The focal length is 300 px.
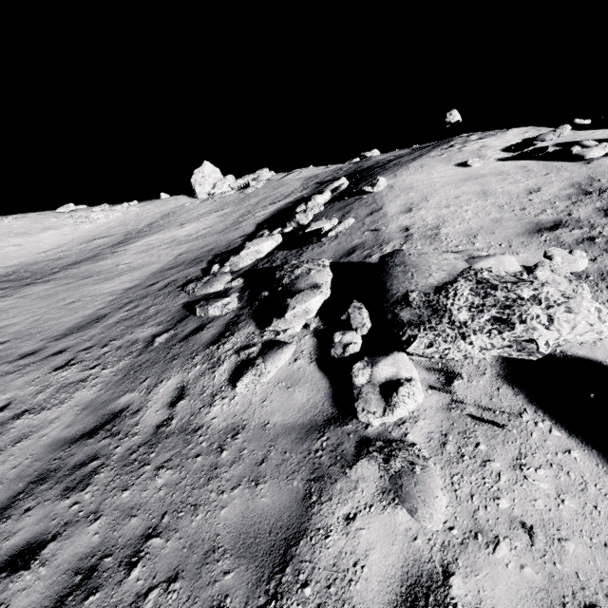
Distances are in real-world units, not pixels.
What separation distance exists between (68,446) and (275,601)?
14.1 feet

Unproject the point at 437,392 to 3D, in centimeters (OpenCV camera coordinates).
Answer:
(169, 112, 384)

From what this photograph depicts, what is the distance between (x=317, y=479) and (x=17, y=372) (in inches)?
319

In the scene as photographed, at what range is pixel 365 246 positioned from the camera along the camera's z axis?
725 cm

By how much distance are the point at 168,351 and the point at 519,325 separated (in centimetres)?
612

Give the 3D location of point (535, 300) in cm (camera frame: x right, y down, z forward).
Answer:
(270, -4, 355)

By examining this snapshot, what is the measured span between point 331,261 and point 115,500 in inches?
226

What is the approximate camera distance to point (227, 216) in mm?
20062

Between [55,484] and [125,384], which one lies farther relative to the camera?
[125,384]

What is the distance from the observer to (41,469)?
4.52 meters

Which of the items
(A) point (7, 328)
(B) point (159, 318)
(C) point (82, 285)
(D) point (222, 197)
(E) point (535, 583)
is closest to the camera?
(E) point (535, 583)

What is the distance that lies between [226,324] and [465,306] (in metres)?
4.55

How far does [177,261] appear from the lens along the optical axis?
548 inches

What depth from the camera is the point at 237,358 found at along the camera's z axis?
211 inches

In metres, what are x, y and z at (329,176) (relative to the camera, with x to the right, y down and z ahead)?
(1.63, -8.29, 19.72)

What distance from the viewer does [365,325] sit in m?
4.68

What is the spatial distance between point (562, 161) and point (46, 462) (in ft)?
47.7

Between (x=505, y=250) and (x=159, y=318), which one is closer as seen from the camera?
(x=505, y=250)

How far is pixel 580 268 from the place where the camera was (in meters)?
4.22

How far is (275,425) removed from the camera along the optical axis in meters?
4.13

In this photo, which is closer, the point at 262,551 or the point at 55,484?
the point at 262,551

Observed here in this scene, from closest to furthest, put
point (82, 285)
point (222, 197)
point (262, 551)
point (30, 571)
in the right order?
point (262, 551) < point (30, 571) < point (82, 285) < point (222, 197)

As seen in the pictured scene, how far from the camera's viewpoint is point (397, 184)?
10750 mm
